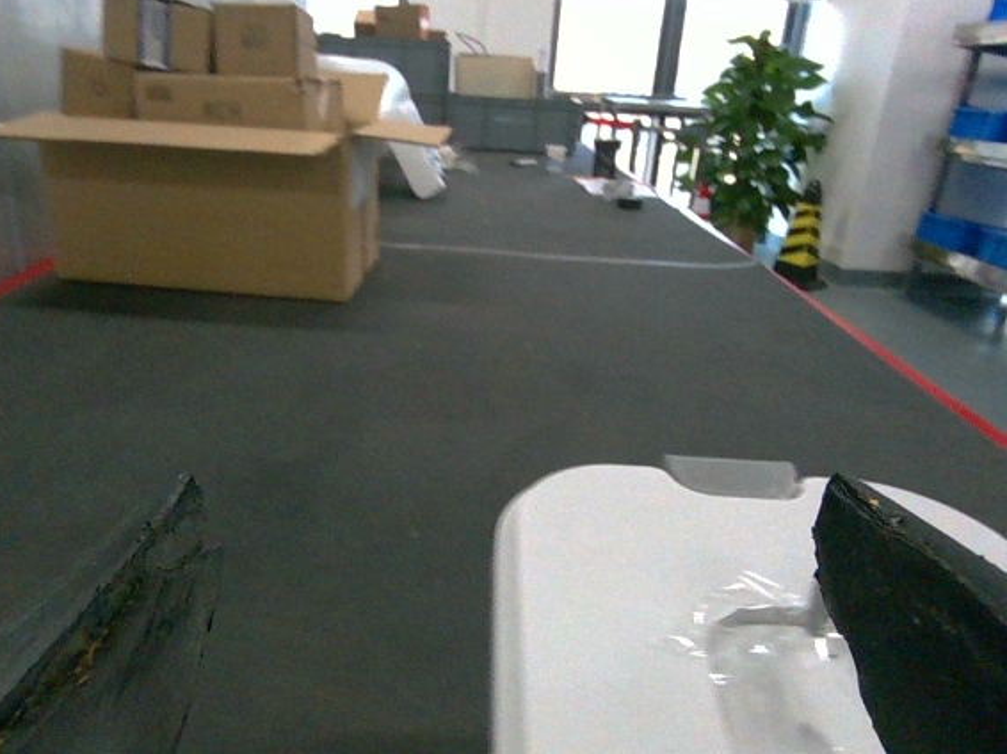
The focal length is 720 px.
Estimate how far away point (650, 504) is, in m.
0.336
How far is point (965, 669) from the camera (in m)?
0.073
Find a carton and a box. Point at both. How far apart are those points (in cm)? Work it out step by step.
Carton: pixel (95, 82), depth ≈ 105.1 cm
Box: pixel (265, 41), depth ≈ 103.5 cm
Gap across the image ≈ 26.1 cm
Depth gap = 105.1 − 103.5 = 1.6 cm
Straight-line distance = √(gap across the image² + depth gap²) = √(26.1² + 1.6²) = 26.1 cm
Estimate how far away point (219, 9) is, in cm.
102.4
